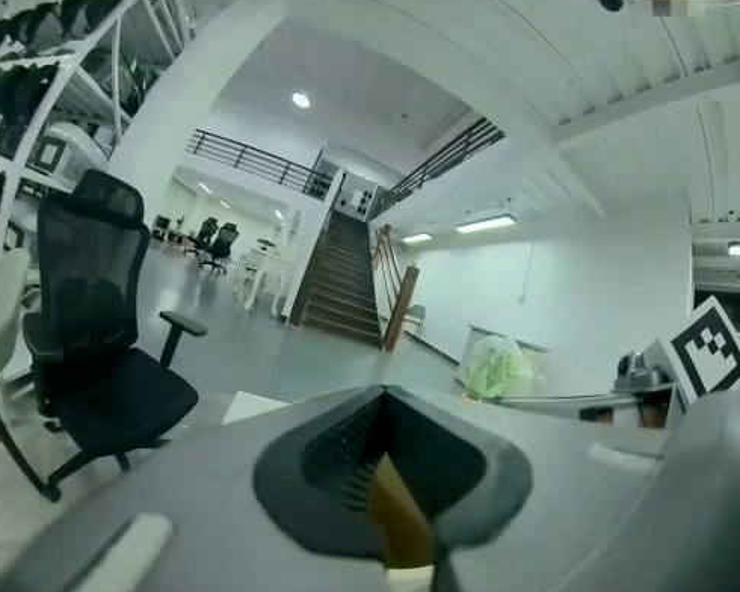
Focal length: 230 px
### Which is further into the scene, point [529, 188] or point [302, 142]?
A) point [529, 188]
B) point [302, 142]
B) point [302, 142]

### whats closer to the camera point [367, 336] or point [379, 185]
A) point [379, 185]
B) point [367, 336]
B) point [367, 336]

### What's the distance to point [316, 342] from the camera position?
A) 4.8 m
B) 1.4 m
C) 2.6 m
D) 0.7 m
C) 2.6 m

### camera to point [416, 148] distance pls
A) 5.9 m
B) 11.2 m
A) 5.9 m

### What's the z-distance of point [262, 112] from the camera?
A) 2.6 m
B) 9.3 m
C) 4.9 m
C) 4.9 m

